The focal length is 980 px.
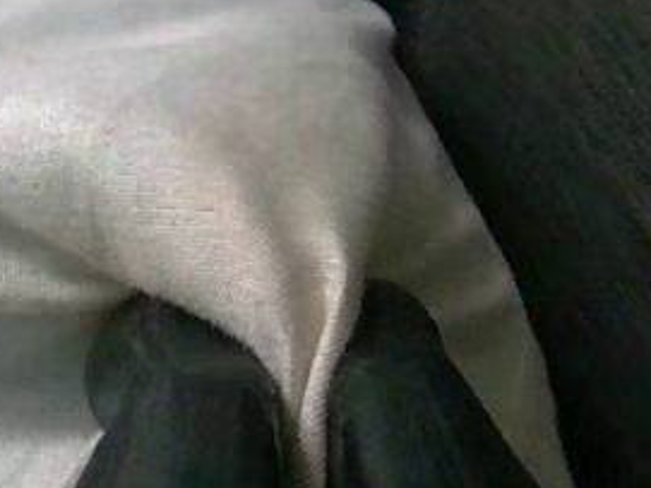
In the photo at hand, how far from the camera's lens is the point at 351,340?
0.078 meters

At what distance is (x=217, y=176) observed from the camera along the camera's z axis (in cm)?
8.7

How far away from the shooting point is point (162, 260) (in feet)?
0.273

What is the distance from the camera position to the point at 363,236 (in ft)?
0.291

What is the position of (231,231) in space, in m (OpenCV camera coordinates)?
(-0.008, -0.001, 0.083)

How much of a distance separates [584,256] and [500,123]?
0.224 feet

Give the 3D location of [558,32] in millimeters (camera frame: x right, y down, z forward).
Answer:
(64, -59, 289)

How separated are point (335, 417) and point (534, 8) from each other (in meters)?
0.253

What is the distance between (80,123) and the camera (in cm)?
9.4

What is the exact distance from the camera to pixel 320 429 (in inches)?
2.90

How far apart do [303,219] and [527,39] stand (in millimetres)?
235

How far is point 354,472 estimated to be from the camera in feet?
0.224

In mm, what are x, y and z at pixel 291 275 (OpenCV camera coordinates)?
(-3, 3, 82)

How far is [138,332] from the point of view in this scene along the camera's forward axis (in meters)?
0.081

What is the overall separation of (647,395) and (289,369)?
0.595ft

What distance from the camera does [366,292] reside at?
84 mm

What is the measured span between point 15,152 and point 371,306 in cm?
3.8
